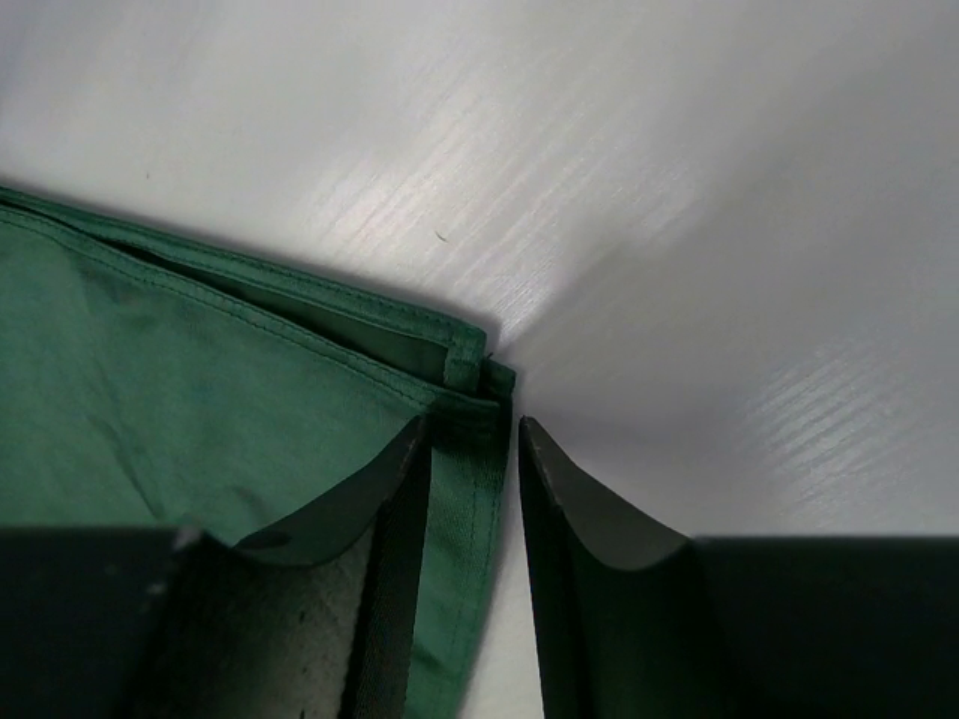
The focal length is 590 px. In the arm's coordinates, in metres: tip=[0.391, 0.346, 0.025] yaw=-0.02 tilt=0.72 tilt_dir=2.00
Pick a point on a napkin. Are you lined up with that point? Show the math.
Napkin: at (180, 360)
Spot straight below the gripper: (470, 429)
Offset right in the image ≈ -0.099 m
Offset up in the image ≈ 0.008 m
Image right, in the arm's axes = (cos(yaw), sin(yaw)) = (cos(-0.02), sin(-0.02)) = (1.000, -0.020)
Image up, in the arm's axes = (-sin(yaw), cos(yaw)) = (0.020, 1.000)
Move = offset right × image right + offset up × image up = -0.099 × (1.000, -0.020) + 0.008 × (0.020, 1.000) = (-0.099, 0.010) m
Target = tip + move = (0.391, 0.346) + (-0.099, 0.010) = (0.292, 0.356) m
Length of the move = √((-0.099)² + 0.010²) = 0.100 m
Lined up (within 0.02 m)? 0.100 ≥ 0.02, so no
